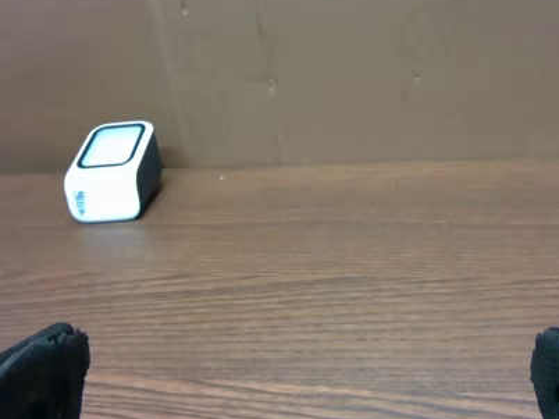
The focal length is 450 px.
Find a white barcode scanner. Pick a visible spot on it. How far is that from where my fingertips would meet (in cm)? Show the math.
Where the fingertips would meet: pixel (317, 349), depth ≈ 9.5 cm
White barcode scanner: pixel (114, 176), depth ≈ 53.1 cm
Forward = object depth − fingertip depth = 53.1 − 9.5 = 43.6 cm
Right of the fingertips ≈ -24.1 cm
Down from the fingertips ≈ -4.3 cm
Total distance = √(forward² + right² + down²) = √(43.6² + (-24.1)² + (-4.3)²) = 50.0 cm
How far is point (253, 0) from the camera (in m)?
0.569
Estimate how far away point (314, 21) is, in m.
0.569
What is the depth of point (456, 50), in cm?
55.8
